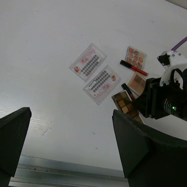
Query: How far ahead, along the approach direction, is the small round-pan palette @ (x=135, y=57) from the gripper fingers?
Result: Roughly 35cm
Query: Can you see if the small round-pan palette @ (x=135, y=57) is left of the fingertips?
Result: No
